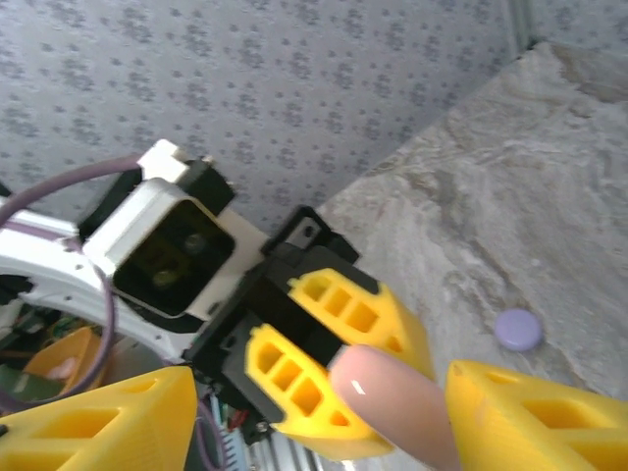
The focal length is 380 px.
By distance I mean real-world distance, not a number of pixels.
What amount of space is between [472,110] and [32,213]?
69.5cm

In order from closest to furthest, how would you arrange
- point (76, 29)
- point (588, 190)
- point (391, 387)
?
point (391, 387) → point (588, 190) → point (76, 29)

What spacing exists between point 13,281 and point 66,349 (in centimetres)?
49.9

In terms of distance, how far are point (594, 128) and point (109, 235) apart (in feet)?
2.142

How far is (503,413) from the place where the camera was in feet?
0.218

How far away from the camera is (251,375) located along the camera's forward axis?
0.147 metres

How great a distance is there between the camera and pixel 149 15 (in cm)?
55.6

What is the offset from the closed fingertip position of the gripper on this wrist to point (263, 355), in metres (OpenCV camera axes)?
(-0.022, 0.013, 0.059)

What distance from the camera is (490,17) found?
0.731 m

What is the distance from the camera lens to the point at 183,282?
154mm

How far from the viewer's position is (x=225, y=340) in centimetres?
17.0

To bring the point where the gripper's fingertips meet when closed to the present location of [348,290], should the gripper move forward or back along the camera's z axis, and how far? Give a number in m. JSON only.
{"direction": "forward", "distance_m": 0.055}

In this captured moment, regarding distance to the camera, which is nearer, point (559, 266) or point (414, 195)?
point (559, 266)

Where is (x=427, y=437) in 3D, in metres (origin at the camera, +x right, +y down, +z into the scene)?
(0.028, 0.051, 0.097)

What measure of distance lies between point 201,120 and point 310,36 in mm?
234

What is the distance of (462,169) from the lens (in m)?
0.635

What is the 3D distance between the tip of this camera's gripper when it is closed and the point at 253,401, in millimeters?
61

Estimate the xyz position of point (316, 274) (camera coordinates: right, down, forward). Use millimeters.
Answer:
(0, 16, 160)

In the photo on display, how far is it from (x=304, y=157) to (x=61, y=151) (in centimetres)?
42.2

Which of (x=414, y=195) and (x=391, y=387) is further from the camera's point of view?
(x=414, y=195)

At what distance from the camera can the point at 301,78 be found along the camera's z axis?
2.233 ft

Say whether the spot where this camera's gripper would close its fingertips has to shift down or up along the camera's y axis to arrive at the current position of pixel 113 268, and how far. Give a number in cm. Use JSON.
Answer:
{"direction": "up", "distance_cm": 2.4}

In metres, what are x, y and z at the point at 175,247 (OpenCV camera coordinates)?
(-0.053, 0.005, 0.145)

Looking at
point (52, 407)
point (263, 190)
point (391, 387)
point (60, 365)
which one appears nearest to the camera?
point (52, 407)

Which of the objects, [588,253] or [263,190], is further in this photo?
[263,190]

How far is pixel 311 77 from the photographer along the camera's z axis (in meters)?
0.684

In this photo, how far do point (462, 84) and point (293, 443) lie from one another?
0.738 m
